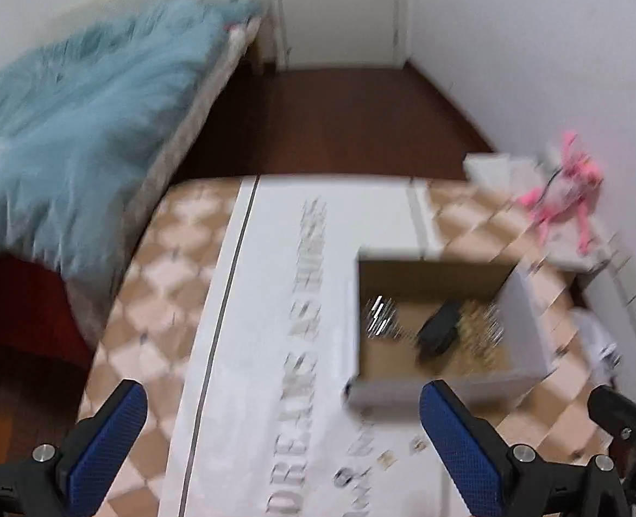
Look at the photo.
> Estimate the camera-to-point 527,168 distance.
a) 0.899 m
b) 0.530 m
a
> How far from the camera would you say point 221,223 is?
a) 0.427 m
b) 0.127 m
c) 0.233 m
a
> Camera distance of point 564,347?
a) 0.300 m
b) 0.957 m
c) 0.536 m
a
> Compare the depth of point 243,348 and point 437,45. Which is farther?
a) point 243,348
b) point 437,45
b
